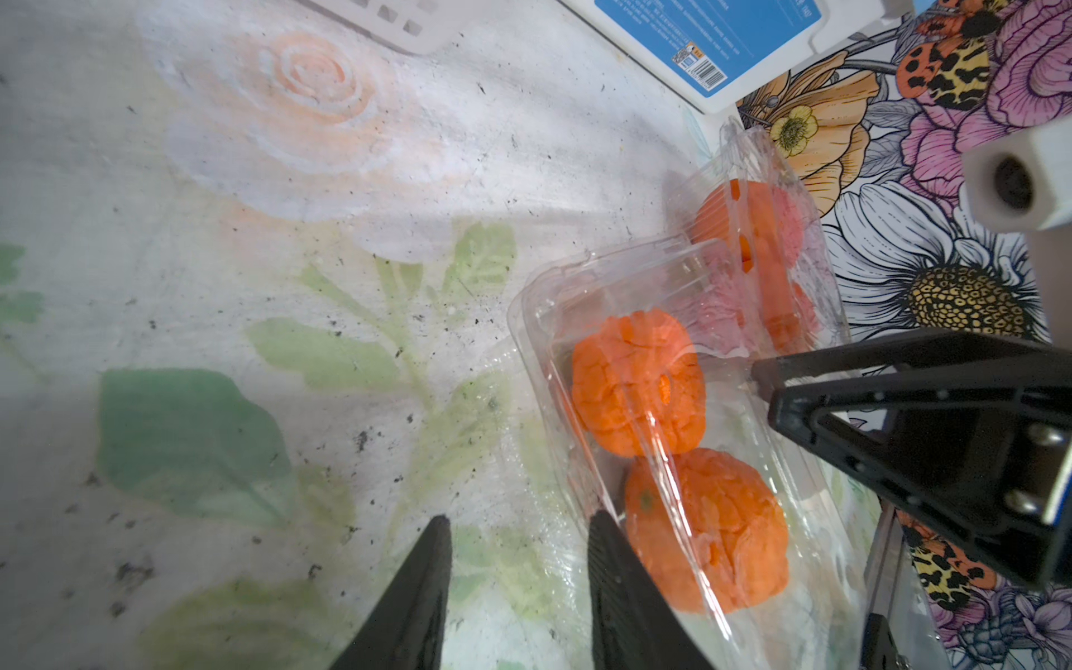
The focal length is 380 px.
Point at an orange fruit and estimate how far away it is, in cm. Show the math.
Location: (638, 357)
Opposite edges: (571, 388), (702, 379)
Size in pixels = √((702 - 571)² + (388 - 379)²) = 131 px
Real size ≈ 5.8 cm
Depth = focal length · real size / size in pixels = 380 · 5.8 / 131 = 16.8 cm
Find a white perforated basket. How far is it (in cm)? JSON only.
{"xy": [415, 26], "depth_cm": 15.2}
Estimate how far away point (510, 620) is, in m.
0.134
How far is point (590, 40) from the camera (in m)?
0.286
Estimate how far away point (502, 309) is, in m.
0.167
